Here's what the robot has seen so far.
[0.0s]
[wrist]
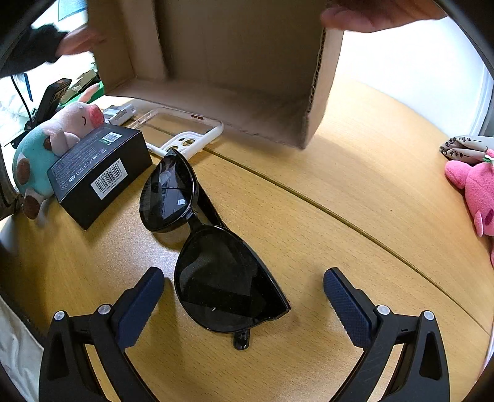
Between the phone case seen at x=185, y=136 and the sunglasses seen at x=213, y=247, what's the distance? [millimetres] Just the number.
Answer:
149
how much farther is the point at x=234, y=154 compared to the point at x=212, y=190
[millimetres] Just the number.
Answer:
28
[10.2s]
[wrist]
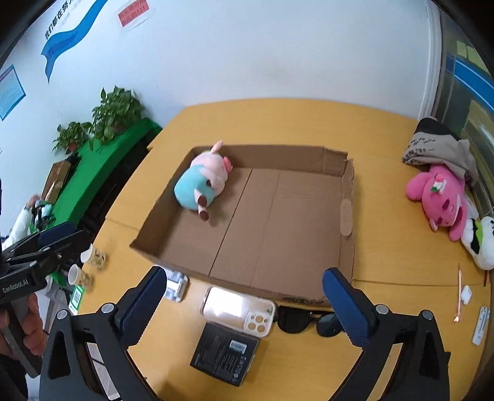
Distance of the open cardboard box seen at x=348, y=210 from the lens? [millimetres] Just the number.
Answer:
338
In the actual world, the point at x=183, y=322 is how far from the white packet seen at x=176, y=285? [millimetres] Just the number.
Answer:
83
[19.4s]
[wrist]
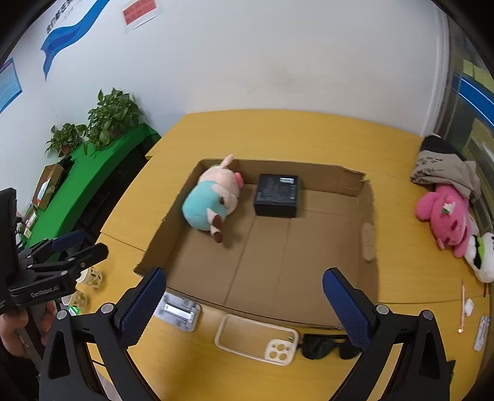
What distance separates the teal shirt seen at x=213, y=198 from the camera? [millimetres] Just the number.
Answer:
397
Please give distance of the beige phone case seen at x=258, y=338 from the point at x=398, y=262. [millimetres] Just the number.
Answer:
334
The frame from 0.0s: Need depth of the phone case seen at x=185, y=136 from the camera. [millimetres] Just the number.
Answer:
194
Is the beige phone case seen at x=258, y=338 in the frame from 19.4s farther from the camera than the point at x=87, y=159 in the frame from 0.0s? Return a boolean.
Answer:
True
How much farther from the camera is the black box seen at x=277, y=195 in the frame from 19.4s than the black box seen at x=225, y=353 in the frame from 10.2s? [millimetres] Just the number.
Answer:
153
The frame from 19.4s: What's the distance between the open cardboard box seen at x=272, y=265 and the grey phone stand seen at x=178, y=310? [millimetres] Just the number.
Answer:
212
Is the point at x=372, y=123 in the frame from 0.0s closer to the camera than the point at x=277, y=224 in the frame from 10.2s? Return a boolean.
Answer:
True
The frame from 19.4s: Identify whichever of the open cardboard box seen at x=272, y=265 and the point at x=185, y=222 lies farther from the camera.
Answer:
point at x=185, y=222
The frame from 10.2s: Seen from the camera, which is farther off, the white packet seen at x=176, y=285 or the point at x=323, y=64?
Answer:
point at x=323, y=64
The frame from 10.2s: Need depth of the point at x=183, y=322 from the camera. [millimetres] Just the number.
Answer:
331
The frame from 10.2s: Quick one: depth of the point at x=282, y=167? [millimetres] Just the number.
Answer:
490
